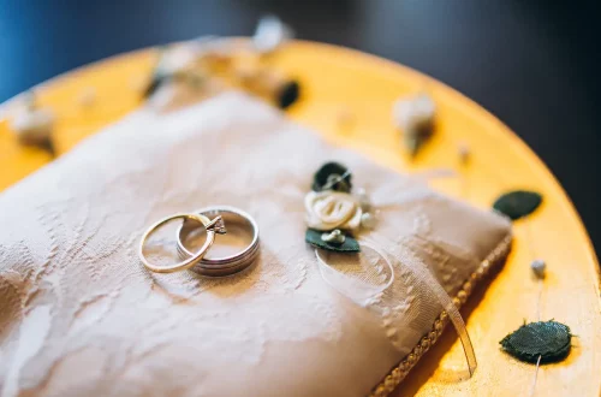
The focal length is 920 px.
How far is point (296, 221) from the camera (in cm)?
25.3
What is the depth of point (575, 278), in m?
0.261
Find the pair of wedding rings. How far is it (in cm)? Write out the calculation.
Position in the image: (210, 229)
Edge pixels: (138, 250), (257, 236)
Size in the image = √((257 - 138)² + (250 - 236)²) = 120 px
Actual size ≈ 3.1 cm
Depth = focal length · actual size / size in the image = 920 · 3.1 / 120 = 23.8 cm
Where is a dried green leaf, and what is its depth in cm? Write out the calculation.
Position in the image: (539, 342)
Edge pixels: (501, 344), (571, 339)
Size in the image = √((571 - 501)² + (344 - 339)²) = 70 px
Actual size ≈ 1.8 cm
Depth = focal length · actual size / size in the image = 920 · 1.8 / 70 = 23.7 cm
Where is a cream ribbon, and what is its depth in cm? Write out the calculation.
Position in the image: (374, 292)
Edge pixels: (315, 253), (469, 336)
Size in the image = √((469 - 315)² + (336 - 253)²) = 175 px
Actual size ≈ 4.5 cm
Depth = focal length · actual size / size in the image = 920 · 4.5 / 175 = 23.7 cm
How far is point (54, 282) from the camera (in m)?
0.228
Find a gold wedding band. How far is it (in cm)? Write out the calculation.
Position in the image: (195, 256)
Edge pixels: (142, 261), (222, 223)
Size in the image = √((222 - 142)² + (261 - 223)²) = 89 px
Actual size ≈ 2.3 cm
Depth = focal length · actual size / size in the image = 920 · 2.3 / 89 = 23.8 cm
